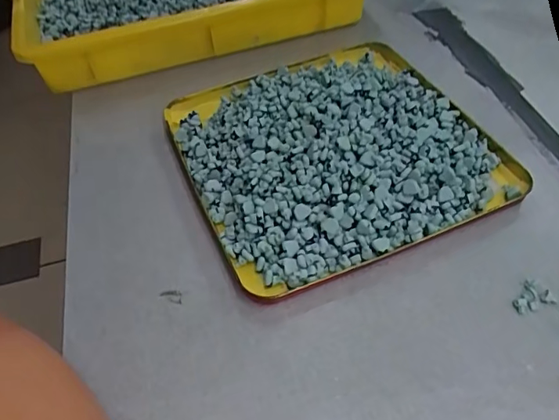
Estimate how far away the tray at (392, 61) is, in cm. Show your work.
Edge pixels: (234, 274), (520, 162)
Physical size ≈ 25.7 cm
Size in pixels = √((520 - 234)² + (274 - 162)²) = 307 px
Focal length ≈ 500 px
Distance from the camera = focal length × physical size / size in pixels = 500 × 25.7 / 307 = 41.9 cm
